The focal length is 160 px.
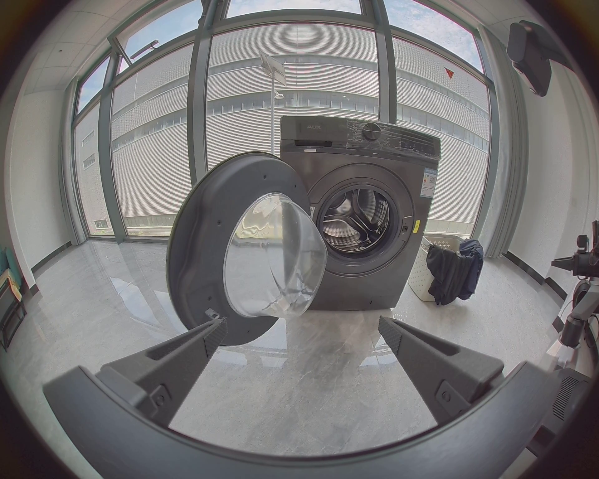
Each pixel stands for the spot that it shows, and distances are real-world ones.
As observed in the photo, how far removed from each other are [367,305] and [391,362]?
0.297 m

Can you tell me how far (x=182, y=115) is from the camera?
995mm

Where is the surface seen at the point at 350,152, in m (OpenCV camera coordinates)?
(0.167, -0.281, 0.475)

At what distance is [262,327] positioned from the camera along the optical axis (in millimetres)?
392

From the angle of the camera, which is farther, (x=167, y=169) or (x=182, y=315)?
(x=167, y=169)

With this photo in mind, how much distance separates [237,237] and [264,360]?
562 millimetres

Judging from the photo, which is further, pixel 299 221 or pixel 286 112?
pixel 286 112

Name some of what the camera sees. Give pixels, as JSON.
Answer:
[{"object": "machine", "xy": [362, 211]}]

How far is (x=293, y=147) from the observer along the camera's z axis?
48.4 cm

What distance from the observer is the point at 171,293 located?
19.1cm

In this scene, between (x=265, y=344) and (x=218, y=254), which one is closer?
(x=218, y=254)

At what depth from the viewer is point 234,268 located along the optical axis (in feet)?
0.889

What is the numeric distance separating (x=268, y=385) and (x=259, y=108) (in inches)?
65.48

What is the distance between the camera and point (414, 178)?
0.490 m

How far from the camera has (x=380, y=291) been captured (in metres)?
0.710

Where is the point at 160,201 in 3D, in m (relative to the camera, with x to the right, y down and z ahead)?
(-1.449, -0.391, 1.364)

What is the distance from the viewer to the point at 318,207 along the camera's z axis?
0.572m

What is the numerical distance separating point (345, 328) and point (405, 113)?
1.607m
